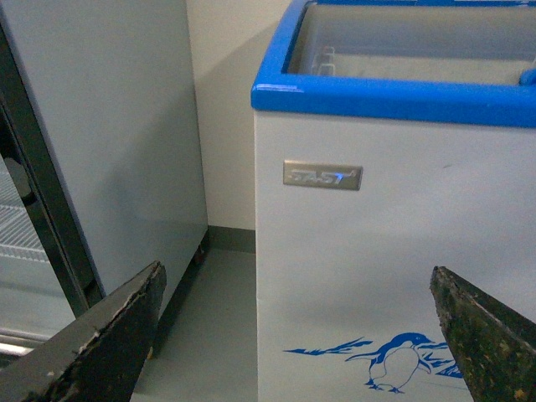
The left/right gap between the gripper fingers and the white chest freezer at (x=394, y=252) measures 0.124 metres right.
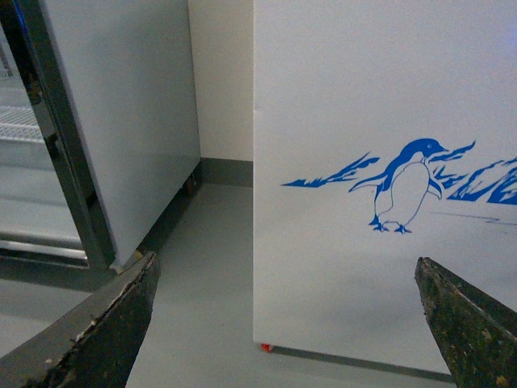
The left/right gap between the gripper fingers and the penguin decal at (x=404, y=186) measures 0.151 metres right.
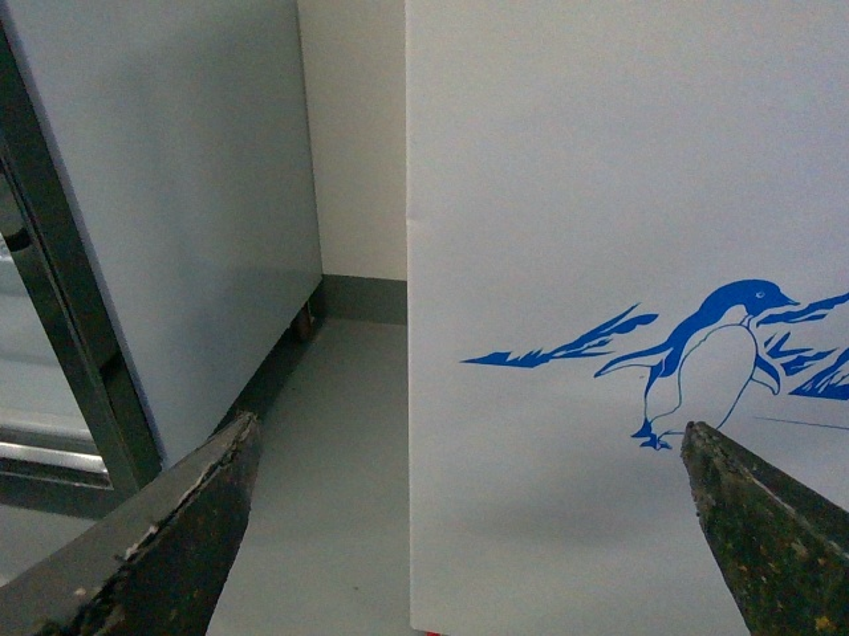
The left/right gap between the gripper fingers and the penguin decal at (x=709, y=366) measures 0.168 metres right.
